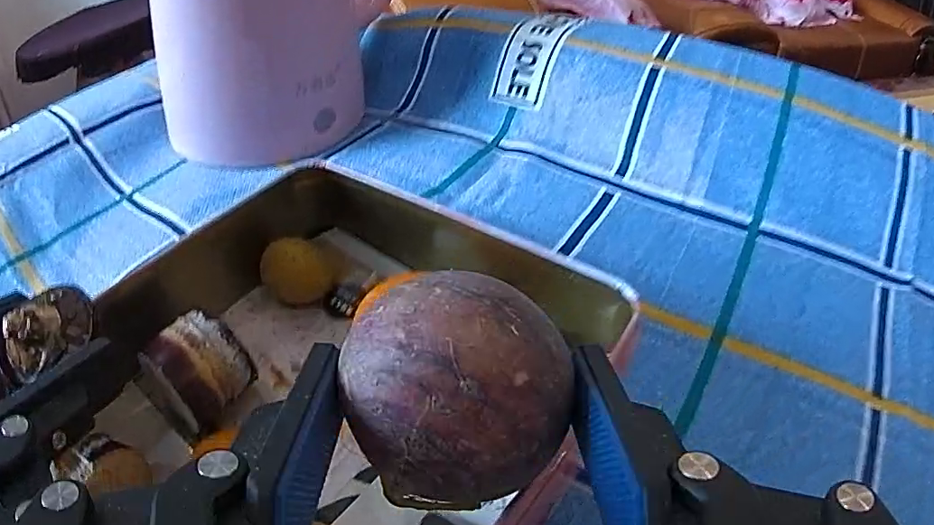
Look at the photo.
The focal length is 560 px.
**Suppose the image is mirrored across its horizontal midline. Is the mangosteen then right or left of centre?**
left

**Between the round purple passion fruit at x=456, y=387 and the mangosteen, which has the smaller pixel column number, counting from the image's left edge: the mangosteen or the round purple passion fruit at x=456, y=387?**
the mangosteen

